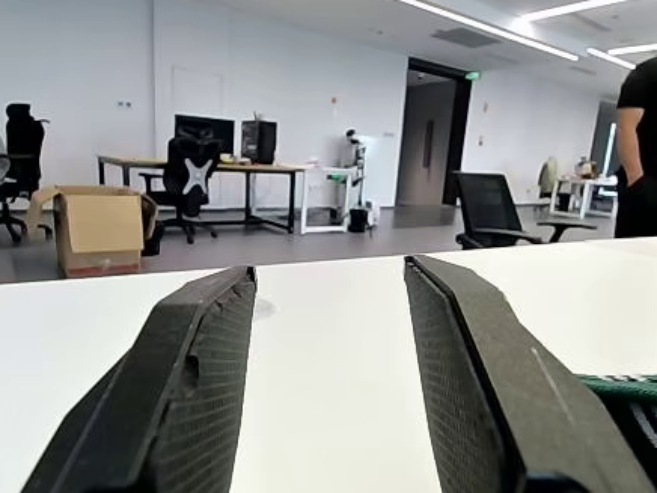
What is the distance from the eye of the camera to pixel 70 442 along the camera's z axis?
0.182ft

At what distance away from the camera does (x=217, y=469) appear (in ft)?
0.236

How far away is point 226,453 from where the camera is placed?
7.7 cm

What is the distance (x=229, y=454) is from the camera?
0.079 metres

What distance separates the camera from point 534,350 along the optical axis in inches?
2.56

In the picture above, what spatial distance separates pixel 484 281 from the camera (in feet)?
0.261

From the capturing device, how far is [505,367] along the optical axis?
0.062 metres
